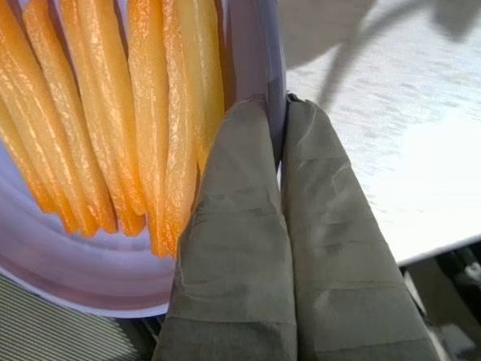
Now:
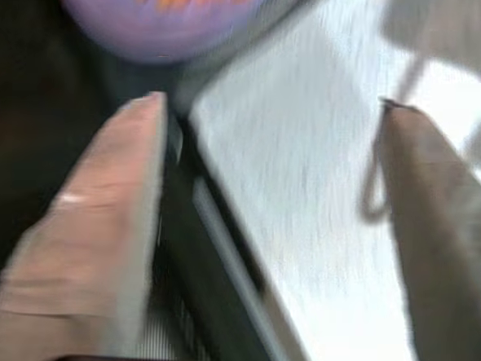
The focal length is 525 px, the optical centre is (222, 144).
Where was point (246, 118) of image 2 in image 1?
hidden
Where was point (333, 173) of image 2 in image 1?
hidden
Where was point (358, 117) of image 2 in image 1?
hidden
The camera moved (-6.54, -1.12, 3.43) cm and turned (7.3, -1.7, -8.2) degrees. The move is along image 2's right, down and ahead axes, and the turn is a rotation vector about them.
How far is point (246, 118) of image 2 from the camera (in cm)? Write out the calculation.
In image 1: hidden, so can't triangulate
Depth ≈ 31.3 cm
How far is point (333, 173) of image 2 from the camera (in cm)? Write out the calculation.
In image 1: hidden, so can't triangulate
Depth ≈ 28.2 cm
